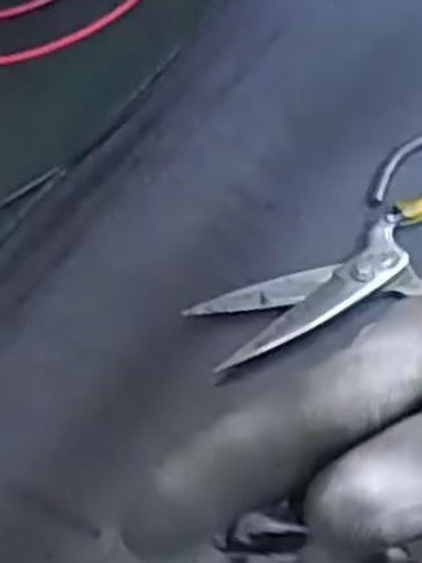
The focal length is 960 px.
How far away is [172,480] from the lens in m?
0.215

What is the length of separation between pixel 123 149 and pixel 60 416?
159 mm

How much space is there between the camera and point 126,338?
1.399ft

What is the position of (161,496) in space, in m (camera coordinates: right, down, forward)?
(-0.011, 0.049, 0.214)

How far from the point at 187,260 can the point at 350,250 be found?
7.7 cm

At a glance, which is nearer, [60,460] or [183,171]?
[60,460]

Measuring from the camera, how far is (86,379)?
41.4 cm

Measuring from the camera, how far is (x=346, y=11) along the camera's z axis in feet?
1.888

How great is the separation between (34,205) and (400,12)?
249mm

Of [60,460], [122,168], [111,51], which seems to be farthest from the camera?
[111,51]

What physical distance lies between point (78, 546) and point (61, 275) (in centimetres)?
13.8

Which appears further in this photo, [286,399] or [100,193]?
[100,193]

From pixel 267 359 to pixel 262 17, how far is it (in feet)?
0.808

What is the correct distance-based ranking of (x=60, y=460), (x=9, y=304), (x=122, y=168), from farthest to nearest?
(x=122, y=168)
(x=9, y=304)
(x=60, y=460)

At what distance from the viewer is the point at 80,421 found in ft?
1.314

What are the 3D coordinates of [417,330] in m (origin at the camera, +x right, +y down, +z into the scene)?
(0.051, 0.012, 0.236)

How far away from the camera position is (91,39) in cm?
55.3

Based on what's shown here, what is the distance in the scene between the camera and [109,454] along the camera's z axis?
1.281 feet

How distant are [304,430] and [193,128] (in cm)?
31.1

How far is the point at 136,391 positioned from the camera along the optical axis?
40.8cm

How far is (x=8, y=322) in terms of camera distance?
43.9 centimetres

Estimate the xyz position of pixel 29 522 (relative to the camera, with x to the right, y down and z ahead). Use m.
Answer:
(-0.072, 0.095, 0.375)

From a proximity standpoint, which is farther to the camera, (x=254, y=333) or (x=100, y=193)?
(x=100, y=193)
